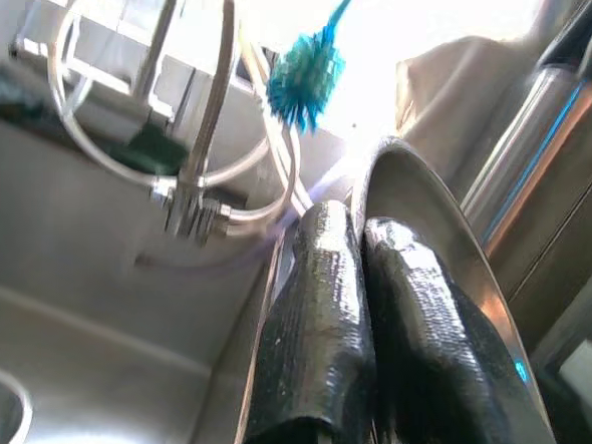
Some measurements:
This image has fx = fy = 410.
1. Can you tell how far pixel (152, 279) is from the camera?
Its depth is about 50.2 centimetres.
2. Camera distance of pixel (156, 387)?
I'd say 50.1 centimetres.
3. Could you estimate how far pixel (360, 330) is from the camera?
The camera is 5.9 centimetres from pixel (360, 330).
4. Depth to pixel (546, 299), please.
Its depth is about 26.8 centimetres.
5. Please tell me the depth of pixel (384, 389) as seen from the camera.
That's 6.5 centimetres.
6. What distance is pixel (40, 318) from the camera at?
It's about 51.7 centimetres away.
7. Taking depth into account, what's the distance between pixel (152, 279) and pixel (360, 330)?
Close to 48.6 centimetres.
